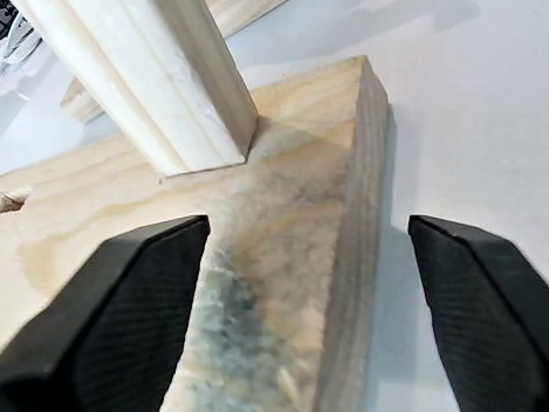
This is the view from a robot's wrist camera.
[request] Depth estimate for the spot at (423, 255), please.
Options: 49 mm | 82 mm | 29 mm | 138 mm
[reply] 82 mm
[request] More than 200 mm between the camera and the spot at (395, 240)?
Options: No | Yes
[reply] No
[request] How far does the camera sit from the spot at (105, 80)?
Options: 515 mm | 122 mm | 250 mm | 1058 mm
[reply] 122 mm
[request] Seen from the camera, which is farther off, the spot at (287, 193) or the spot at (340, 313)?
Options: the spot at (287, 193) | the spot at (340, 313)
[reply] the spot at (287, 193)
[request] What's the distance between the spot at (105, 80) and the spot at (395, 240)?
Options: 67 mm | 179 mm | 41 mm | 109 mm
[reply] 109 mm
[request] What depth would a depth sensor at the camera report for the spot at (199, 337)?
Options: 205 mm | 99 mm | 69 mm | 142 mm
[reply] 99 mm
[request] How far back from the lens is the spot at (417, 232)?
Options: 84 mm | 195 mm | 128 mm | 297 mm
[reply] 84 mm
